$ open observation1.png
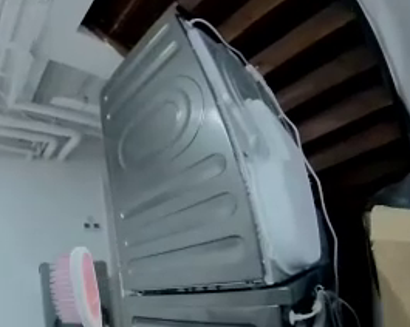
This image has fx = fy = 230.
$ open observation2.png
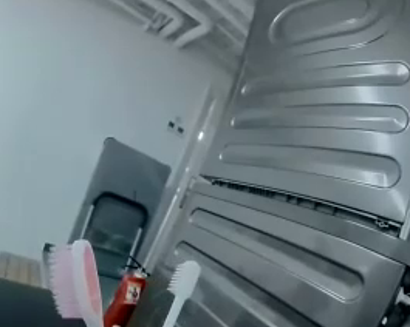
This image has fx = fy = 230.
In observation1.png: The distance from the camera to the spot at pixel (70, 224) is 1.929 meters.
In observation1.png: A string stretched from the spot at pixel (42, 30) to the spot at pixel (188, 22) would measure 1.035 meters.
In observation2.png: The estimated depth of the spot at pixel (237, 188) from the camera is 0.569 meters.
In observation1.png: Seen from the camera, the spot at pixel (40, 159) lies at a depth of 2.012 meters.
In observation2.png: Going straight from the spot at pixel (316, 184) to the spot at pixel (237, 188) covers 0.181 meters.
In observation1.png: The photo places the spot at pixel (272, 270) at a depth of 0.457 meters.
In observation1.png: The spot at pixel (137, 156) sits 0.734 meters from the camera.
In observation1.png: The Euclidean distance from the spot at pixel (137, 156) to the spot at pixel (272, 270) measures 0.506 meters.
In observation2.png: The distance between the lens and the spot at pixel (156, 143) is 2.192 meters.
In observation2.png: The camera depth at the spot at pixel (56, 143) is 1.615 meters.
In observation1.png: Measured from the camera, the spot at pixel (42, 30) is 1.173 meters away.
